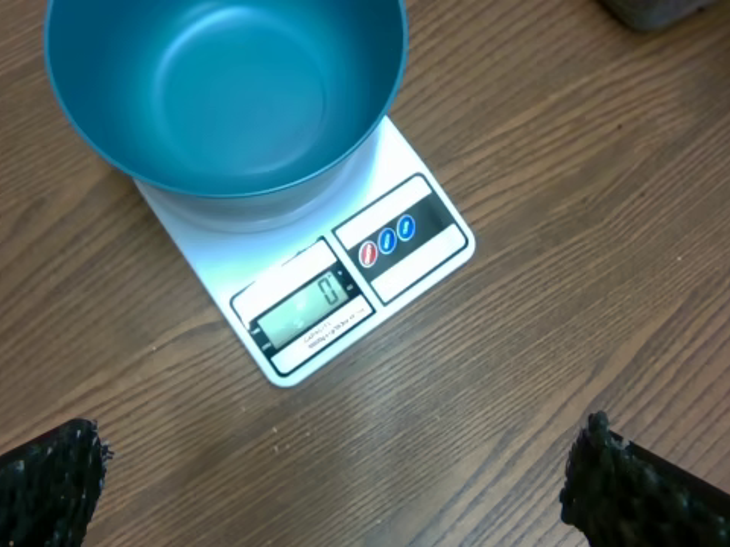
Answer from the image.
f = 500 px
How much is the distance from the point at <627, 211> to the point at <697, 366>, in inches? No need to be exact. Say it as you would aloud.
Four inches.
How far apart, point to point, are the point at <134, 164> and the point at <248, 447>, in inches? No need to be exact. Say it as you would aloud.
Seven inches.
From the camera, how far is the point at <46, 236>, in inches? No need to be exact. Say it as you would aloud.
Twelve inches.
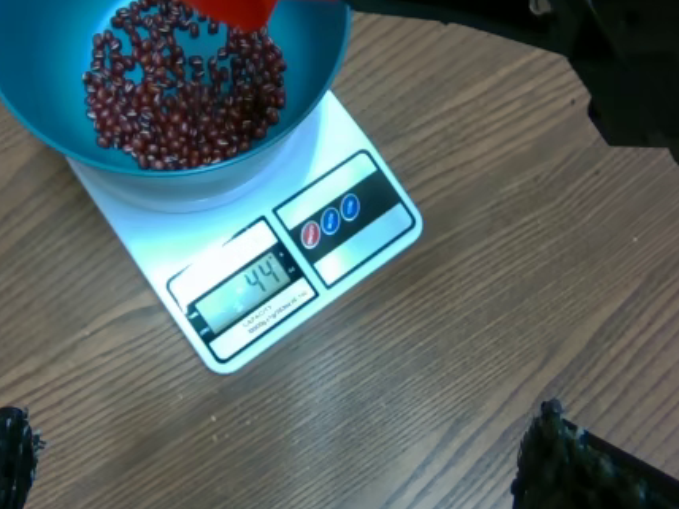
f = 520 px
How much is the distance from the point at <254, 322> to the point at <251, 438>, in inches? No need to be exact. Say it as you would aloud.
Three inches.
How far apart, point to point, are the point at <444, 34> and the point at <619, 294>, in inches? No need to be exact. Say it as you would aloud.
Eight inches.
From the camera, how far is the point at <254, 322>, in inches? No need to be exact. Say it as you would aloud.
Eleven inches.
